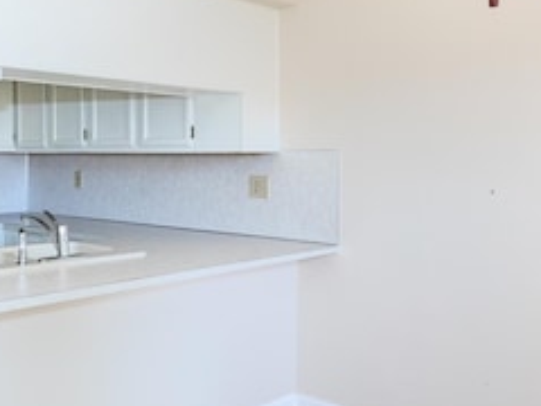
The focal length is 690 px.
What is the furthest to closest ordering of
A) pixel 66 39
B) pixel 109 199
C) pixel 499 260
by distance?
pixel 109 199 > pixel 499 260 > pixel 66 39

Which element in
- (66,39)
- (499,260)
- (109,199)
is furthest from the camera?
(109,199)

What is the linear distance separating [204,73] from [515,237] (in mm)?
1420

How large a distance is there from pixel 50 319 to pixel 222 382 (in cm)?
104

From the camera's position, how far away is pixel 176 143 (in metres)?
3.33

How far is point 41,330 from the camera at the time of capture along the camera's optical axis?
90.4 inches

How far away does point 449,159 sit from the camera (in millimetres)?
3084

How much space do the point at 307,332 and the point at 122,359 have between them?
3.85 feet

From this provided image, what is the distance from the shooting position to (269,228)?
3572 millimetres

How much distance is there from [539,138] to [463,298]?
0.72 metres

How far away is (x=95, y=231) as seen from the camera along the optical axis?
3.82 metres

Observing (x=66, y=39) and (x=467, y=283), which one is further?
(x=467, y=283)

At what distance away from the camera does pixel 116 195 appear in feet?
13.8

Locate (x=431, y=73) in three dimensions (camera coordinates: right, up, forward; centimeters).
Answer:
(66, 56, 311)

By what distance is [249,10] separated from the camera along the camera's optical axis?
3.30 meters

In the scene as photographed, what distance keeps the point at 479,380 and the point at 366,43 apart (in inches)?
59.4

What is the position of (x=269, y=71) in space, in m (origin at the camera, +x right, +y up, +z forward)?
(-0.02, 0.66, 3.45)

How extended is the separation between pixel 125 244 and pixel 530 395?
1.78 metres

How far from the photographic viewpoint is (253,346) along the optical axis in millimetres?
3302

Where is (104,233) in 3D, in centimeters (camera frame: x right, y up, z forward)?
(-92, -17, 370)

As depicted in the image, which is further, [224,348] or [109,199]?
[109,199]

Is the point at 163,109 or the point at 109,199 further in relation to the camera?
the point at 109,199

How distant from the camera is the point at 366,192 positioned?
130 inches
